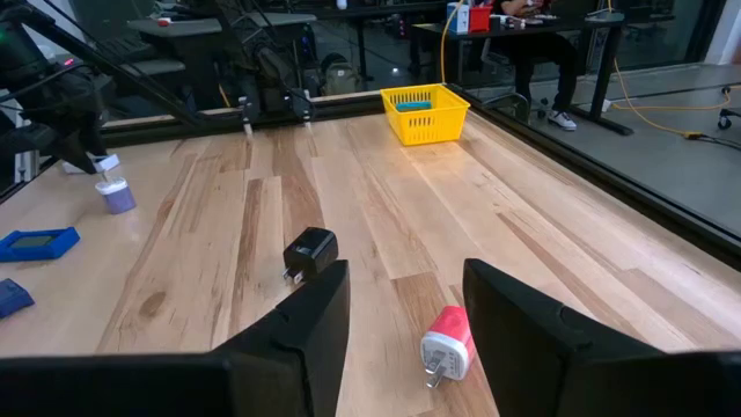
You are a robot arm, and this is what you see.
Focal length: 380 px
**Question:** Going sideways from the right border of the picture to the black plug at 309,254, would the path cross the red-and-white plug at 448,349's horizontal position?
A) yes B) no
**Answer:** A) yes

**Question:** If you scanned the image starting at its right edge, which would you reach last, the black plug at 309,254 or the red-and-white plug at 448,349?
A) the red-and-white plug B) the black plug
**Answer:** B) the black plug

